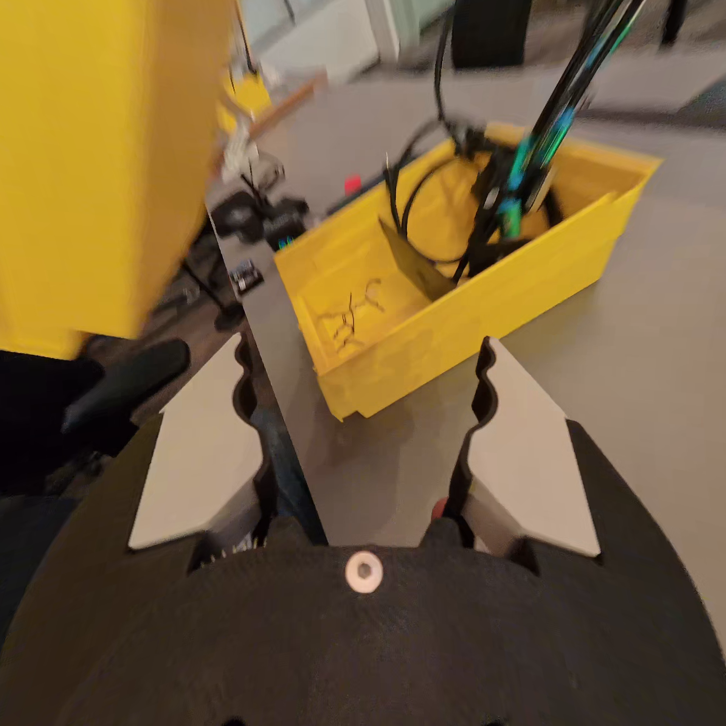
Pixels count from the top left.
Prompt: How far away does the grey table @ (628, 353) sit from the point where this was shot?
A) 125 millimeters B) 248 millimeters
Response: B

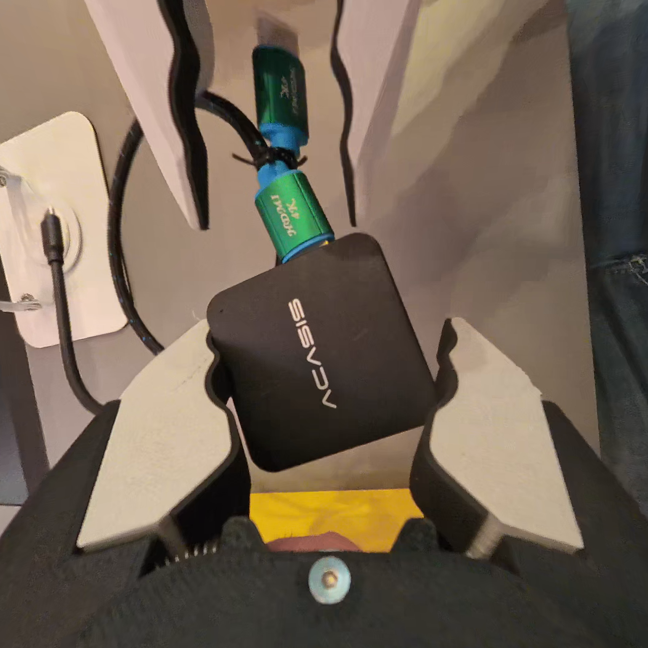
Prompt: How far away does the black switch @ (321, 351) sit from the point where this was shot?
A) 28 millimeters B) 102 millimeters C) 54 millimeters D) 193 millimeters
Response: B

